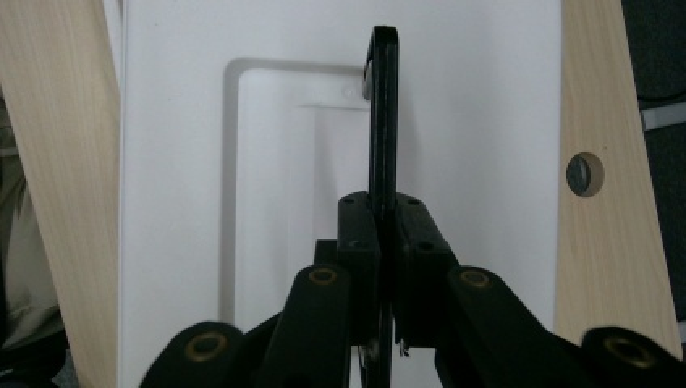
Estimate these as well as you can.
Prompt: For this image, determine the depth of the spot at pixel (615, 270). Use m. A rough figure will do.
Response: Around 0.39 metres.

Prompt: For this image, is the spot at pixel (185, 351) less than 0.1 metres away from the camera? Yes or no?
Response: Yes.

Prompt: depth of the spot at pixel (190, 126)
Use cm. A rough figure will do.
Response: Around 13 centimetres.

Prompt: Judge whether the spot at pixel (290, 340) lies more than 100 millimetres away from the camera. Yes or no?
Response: No.

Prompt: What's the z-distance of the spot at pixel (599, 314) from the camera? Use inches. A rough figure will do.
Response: Around 15 inches.

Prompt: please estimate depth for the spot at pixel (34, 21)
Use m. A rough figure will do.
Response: Around 0.28 metres.

